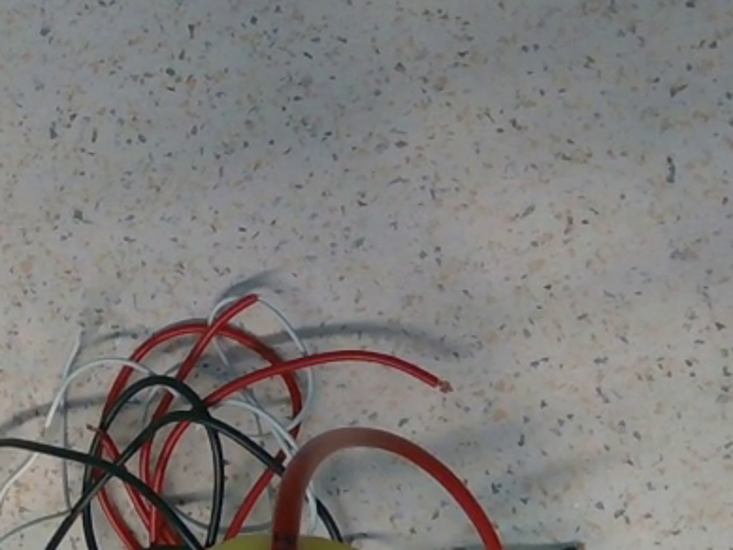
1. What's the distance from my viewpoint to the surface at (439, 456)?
Depth: 23.5 centimeters.
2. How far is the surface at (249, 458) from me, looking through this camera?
24.0 centimeters or so.
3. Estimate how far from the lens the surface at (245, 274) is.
Approximately 24.3 centimeters.
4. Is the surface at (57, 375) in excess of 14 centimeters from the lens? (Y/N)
Y
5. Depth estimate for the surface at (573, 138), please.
Roughly 23.6 centimeters from the viewpoint.
